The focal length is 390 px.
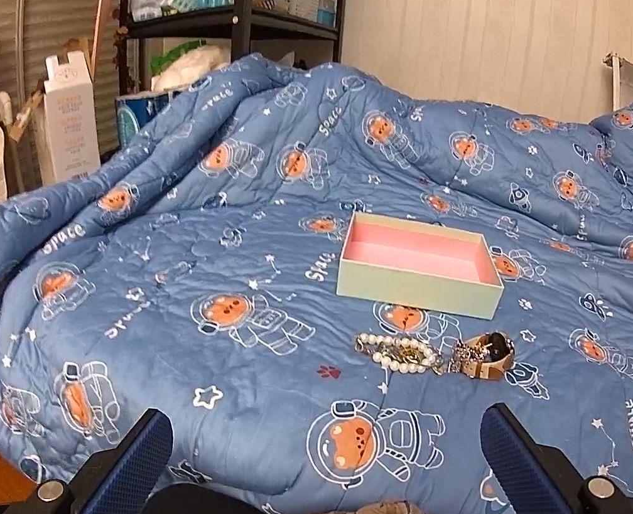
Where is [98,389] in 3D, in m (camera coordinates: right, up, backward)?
(-0.206, -0.118, -0.304)

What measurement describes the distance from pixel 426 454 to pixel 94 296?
1.279 feet

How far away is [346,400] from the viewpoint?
0.304 meters

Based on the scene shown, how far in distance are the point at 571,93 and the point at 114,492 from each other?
5.687 feet

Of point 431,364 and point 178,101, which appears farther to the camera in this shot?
point 178,101

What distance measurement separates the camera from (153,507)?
238 mm

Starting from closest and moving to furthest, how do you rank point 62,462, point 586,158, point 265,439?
point 265,439 → point 62,462 → point 586,158

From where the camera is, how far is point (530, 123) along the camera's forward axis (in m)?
0.786

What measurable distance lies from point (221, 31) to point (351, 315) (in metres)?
1.138

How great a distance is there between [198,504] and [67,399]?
0.183 m

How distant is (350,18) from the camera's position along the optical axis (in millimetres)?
1449

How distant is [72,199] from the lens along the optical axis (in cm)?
49.7

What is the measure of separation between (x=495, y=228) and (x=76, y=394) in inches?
25.67

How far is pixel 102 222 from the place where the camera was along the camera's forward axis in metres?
0.528

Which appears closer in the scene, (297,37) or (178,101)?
(178,101)

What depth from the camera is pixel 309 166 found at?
705 mm

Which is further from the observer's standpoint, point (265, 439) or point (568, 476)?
point (265, 439)

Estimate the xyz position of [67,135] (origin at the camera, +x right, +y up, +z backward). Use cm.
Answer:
(-53.0, 27.5, -67.2)

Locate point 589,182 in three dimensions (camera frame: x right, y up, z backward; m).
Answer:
(0.611, 0.187, -0.699)

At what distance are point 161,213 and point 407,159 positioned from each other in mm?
485

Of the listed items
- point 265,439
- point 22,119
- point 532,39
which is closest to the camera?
point 265,439

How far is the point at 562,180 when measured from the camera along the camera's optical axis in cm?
71.6

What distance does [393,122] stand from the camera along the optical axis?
74.5cm
